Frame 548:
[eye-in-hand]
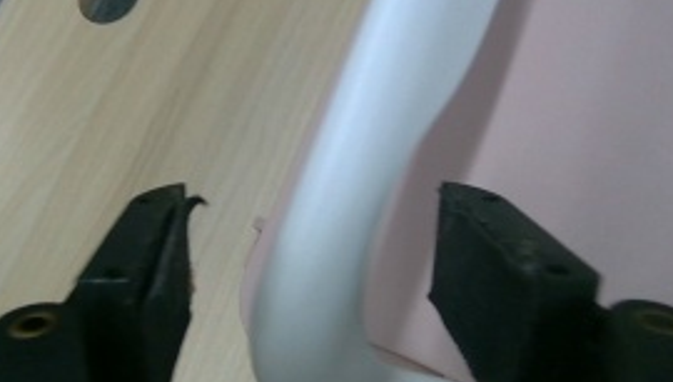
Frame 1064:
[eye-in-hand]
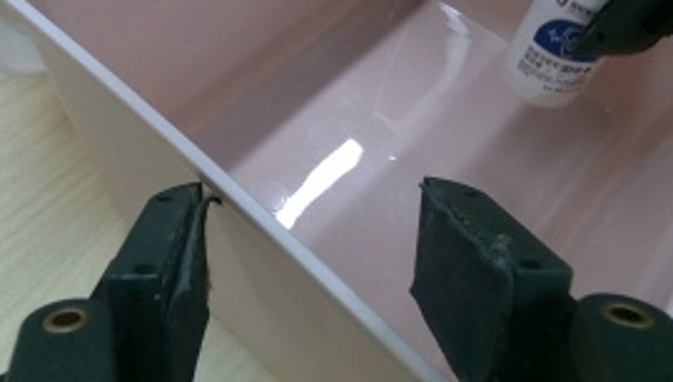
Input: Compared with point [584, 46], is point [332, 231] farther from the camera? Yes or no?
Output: Yes
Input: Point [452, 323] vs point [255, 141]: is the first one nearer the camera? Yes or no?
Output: Yes
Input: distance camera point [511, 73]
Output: 22.1 cm
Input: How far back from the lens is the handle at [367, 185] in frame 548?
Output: 11.5 cm
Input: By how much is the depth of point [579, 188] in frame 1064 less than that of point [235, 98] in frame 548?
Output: 10.7 cm
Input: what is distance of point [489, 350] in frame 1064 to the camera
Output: 7.4 cm
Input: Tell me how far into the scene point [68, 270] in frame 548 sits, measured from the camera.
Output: 34.1 cm
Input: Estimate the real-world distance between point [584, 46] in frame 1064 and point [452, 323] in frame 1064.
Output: 13.9 cm
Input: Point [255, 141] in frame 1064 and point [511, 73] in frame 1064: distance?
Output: 11.0 cm
